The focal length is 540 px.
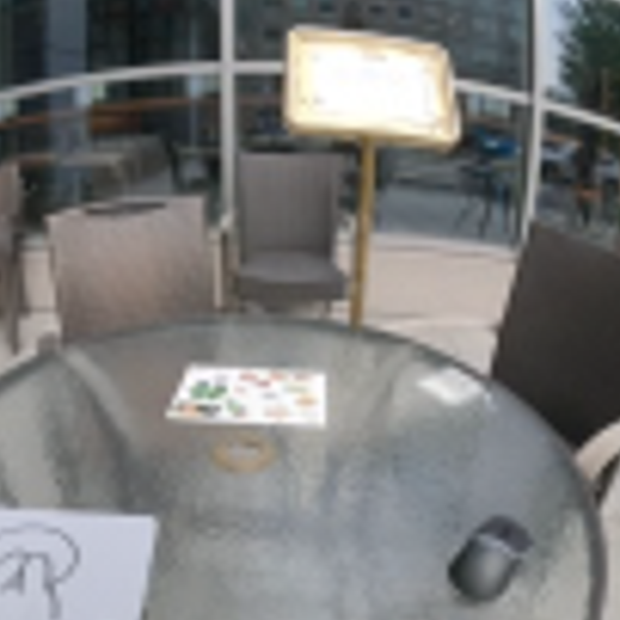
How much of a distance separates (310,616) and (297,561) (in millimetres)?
68

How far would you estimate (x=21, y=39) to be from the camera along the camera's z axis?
122.91 inches

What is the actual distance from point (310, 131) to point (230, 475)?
0.926 meters

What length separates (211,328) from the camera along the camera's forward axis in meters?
0.996

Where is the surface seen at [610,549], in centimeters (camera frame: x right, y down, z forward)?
(107.2, 74.1, 150.2)

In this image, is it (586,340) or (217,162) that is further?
(217,162)

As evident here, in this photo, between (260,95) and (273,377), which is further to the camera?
(260,95)

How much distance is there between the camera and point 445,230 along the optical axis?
139.33 inches

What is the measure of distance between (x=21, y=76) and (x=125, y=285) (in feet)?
9.070

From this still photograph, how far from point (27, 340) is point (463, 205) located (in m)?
2.850

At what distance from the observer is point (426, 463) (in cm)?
64.5

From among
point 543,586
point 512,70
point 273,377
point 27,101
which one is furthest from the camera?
point 27,101

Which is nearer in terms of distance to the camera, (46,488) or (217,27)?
(46,488)

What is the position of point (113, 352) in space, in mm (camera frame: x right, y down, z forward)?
(-337, 66, 884)

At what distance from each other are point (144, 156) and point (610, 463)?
316.9 cm

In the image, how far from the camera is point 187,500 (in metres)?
0.551

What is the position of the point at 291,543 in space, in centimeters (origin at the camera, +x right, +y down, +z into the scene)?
(-1.5, 23.1, 50.1)

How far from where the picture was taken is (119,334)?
37.52 inches

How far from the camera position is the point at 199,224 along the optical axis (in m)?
1.661

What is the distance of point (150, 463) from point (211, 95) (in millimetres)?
2925

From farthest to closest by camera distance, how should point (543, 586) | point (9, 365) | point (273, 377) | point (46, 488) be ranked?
point (9, 365) > point (273, 377) > point (46, 488) > point (543, 586)

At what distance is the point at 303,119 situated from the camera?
124.6 cm

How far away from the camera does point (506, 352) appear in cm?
145.7
